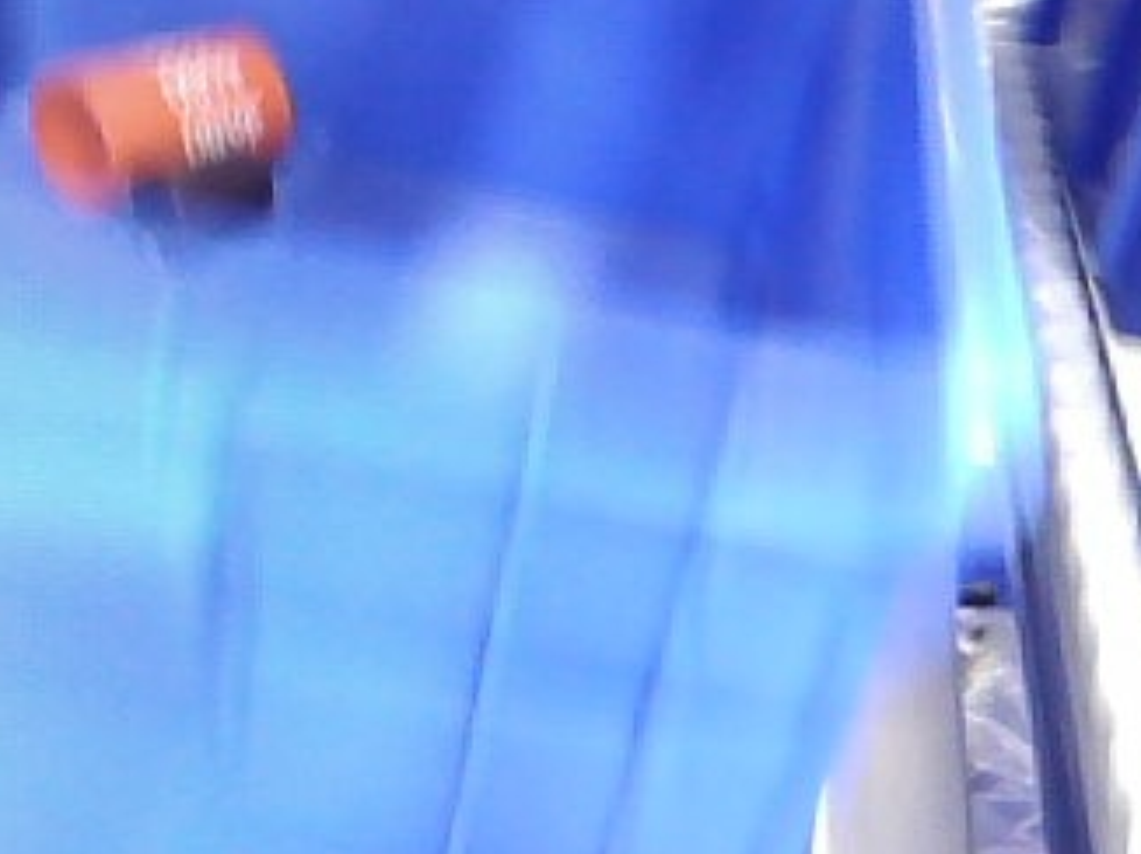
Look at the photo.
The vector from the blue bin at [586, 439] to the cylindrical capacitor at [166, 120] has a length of 38 cm.
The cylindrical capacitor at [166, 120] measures 5 cm across.
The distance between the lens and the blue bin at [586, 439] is 25 cm.
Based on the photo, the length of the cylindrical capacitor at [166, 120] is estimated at 9 cm.
